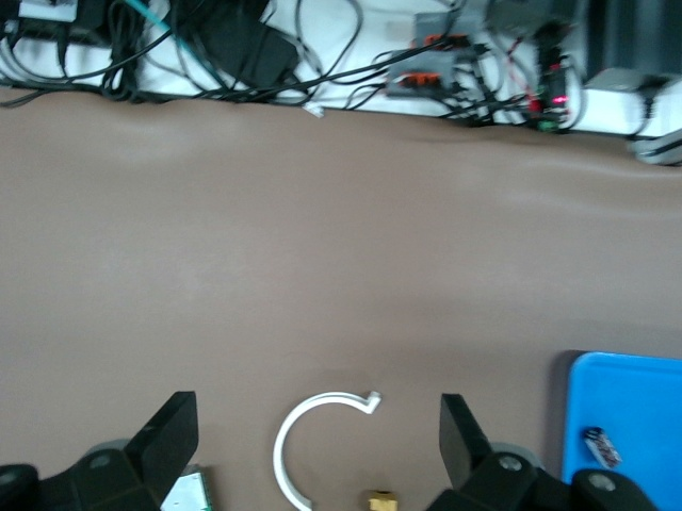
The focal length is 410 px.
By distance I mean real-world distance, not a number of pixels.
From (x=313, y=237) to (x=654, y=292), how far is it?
51.3 centimetres

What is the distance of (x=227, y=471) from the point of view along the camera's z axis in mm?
564

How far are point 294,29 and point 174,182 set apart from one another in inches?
11.35

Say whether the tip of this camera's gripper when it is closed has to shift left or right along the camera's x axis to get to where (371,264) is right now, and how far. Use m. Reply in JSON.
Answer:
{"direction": "right", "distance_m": 0.049}

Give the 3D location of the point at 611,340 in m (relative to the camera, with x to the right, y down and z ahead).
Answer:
(0.392, 0.118, 0.602)

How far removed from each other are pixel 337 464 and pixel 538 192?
490 millimetres

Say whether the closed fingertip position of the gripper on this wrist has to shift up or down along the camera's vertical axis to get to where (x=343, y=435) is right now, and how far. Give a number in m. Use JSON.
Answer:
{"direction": "down", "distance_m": 0.183}

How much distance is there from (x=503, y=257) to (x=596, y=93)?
0.983ft

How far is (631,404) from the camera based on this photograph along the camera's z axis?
595mm

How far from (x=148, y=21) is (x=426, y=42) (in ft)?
1.326

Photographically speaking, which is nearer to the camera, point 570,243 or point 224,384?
point 224,384

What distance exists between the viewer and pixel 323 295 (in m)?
0.586

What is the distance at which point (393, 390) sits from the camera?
0.582 metres

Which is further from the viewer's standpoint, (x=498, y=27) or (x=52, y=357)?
(x=498, y=27)

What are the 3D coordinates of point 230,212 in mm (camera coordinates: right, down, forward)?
(-161, -68, 587)

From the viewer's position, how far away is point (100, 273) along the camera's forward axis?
572 millimetres

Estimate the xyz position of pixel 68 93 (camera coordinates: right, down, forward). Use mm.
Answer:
(-394, -239, 586)

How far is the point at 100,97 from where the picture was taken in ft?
1.928

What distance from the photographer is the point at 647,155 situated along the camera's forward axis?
0.619 meters

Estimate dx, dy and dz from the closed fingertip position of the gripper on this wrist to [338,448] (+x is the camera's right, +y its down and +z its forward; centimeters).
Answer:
(0.2, 20.1, 40.9)

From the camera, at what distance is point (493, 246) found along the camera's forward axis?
602mm

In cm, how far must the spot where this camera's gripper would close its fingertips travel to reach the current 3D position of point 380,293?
43.0

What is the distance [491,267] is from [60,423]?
0.638 metres

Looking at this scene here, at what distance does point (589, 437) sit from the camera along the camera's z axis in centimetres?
56.6
